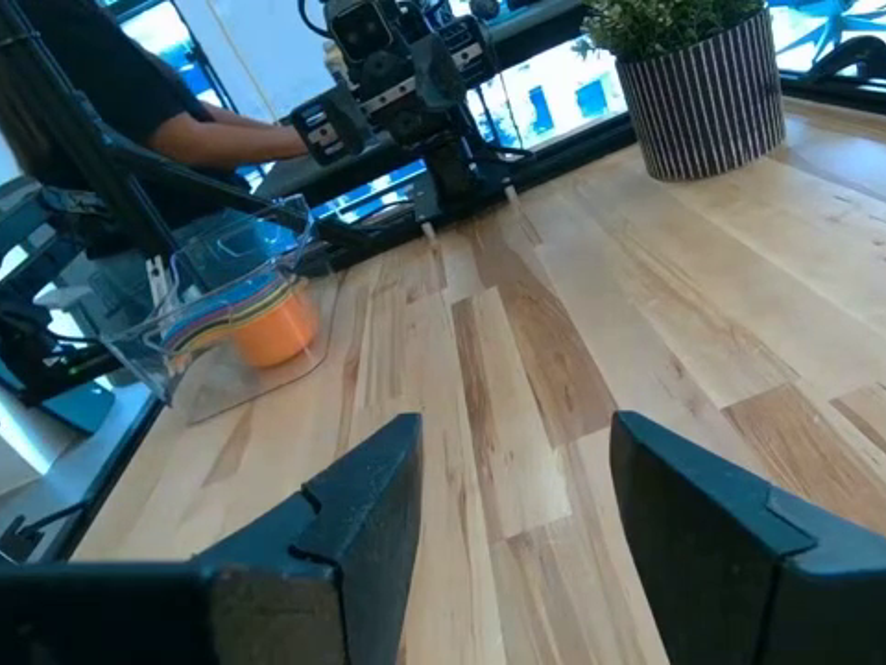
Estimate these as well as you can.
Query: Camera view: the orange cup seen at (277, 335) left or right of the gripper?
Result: left
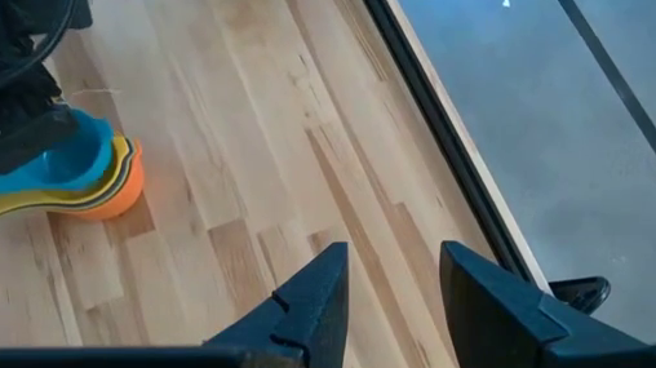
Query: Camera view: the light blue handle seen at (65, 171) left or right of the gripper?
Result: left
